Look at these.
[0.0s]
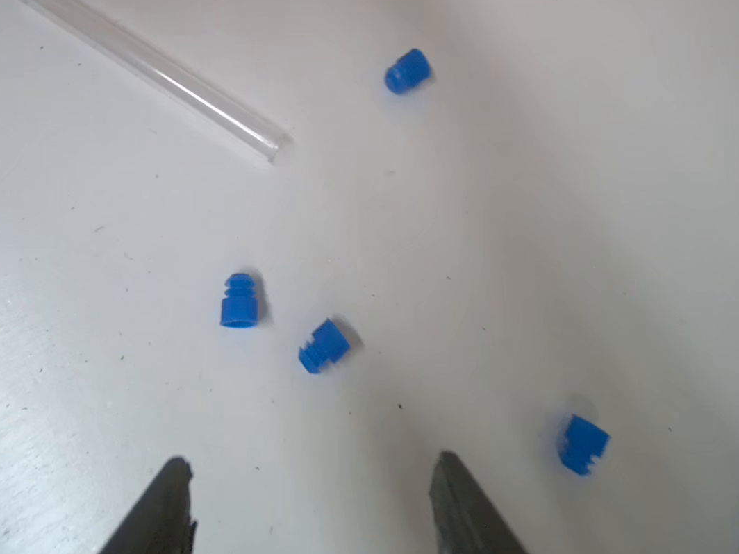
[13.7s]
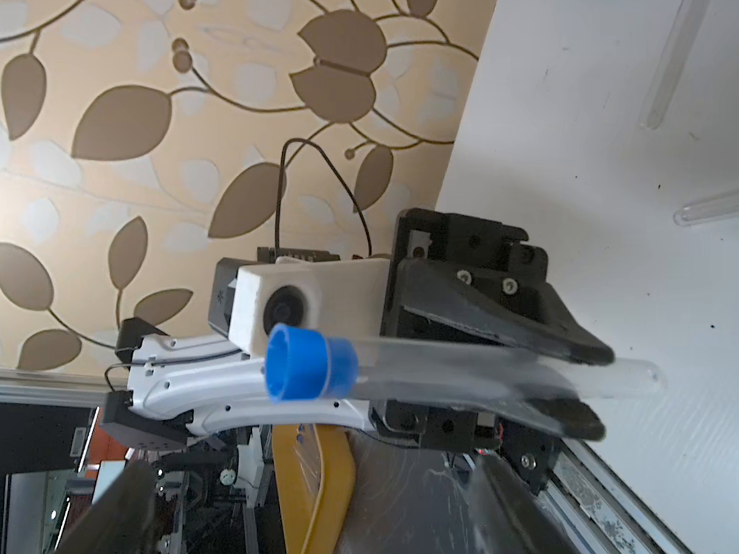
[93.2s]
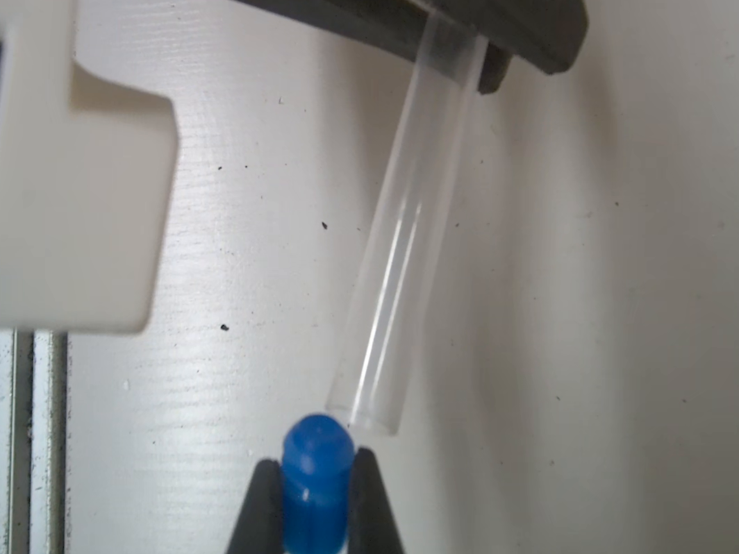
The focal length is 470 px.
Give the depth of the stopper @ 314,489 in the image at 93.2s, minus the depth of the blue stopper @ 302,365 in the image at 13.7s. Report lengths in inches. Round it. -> -1 inch.
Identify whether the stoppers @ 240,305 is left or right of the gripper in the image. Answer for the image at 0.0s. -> Left.
